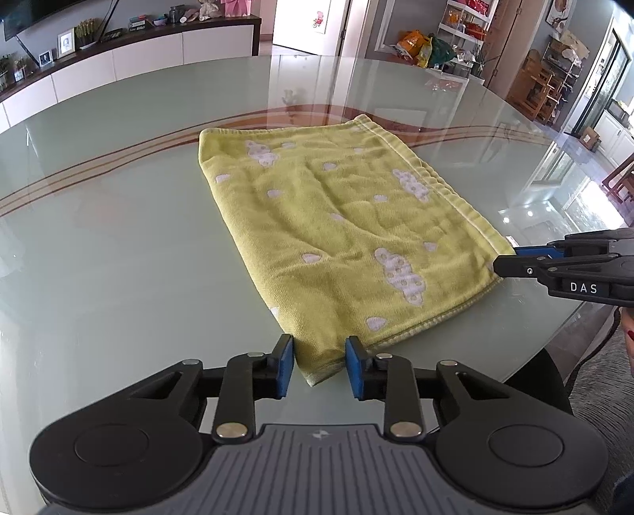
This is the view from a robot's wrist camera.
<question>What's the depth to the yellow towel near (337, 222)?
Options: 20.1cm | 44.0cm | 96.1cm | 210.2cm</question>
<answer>20.1cm</answer>
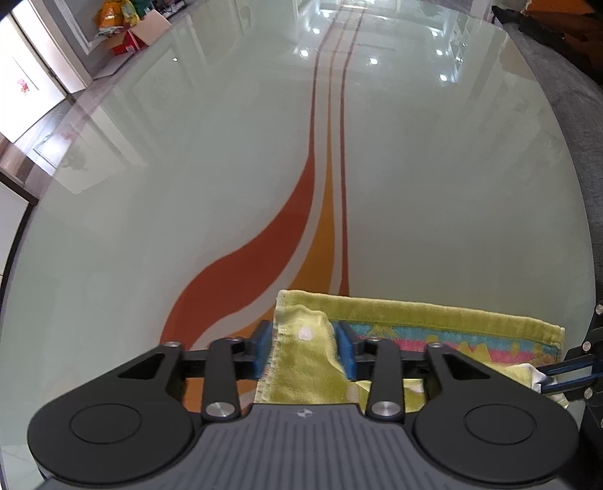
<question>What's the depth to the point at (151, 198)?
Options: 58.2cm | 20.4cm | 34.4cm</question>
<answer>20.4cm</answer>
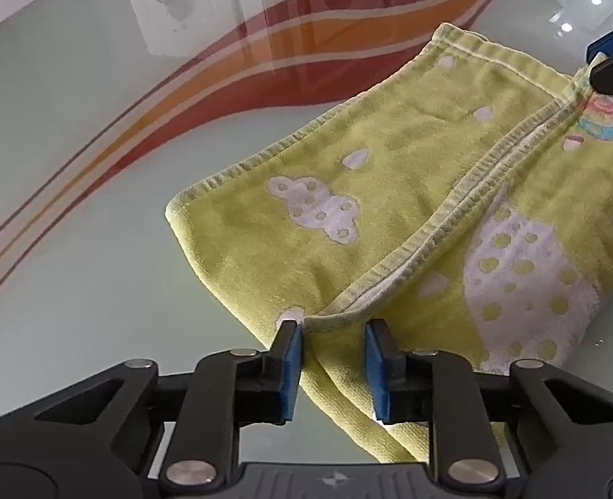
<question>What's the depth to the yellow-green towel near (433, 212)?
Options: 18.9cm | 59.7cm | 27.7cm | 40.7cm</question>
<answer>18.9cm</answer>
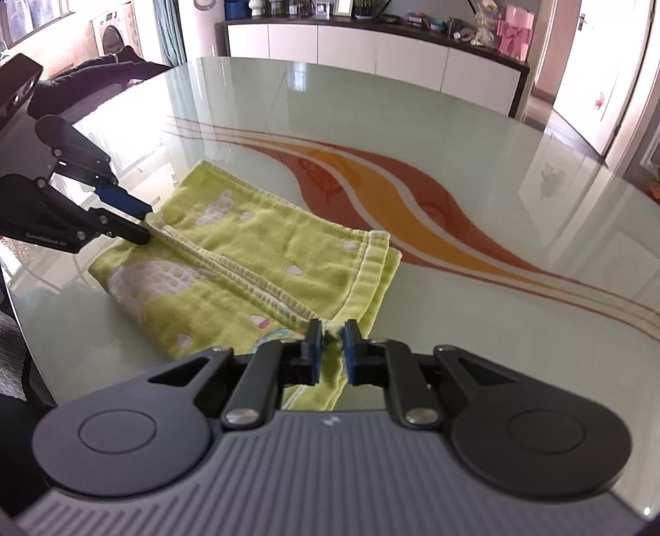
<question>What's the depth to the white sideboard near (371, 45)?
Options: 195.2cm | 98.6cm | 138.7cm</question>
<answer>138.7cm</answer>
